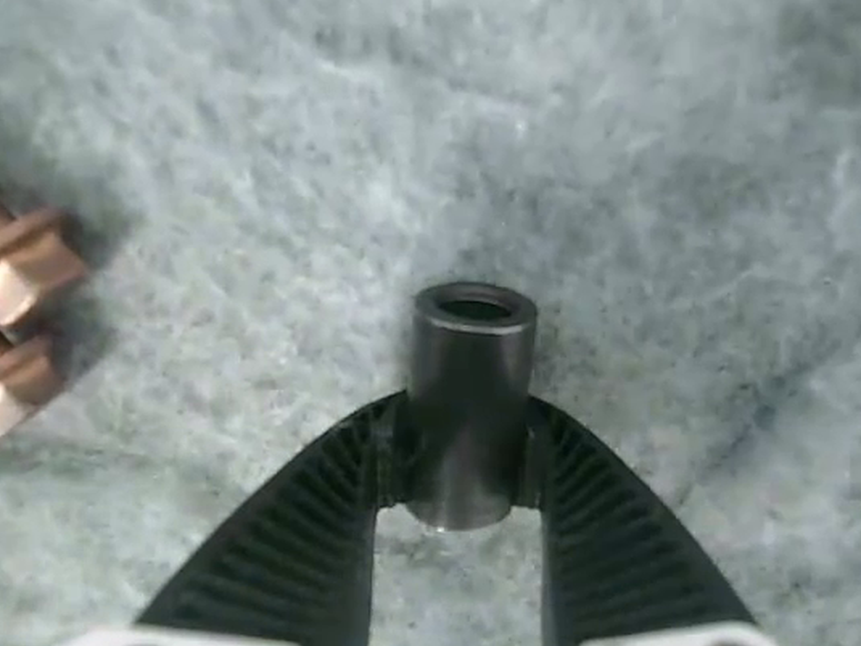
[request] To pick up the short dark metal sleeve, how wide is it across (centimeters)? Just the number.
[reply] 1.7
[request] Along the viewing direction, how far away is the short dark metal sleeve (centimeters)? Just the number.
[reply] 10.1
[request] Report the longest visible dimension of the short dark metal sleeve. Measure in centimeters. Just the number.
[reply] 3.7
